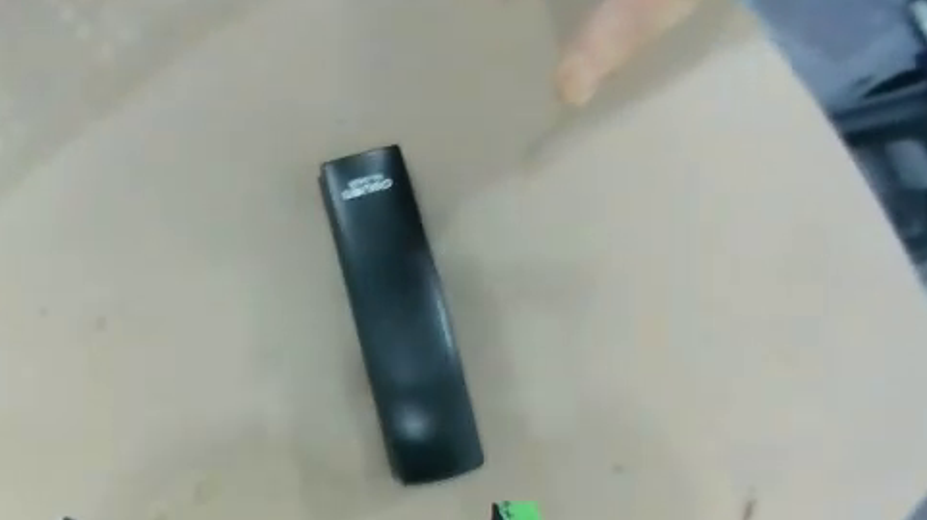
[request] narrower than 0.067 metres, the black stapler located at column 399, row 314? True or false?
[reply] true
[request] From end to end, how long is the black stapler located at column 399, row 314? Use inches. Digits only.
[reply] 4.2
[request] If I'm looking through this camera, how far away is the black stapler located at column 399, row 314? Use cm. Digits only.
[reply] 21.4
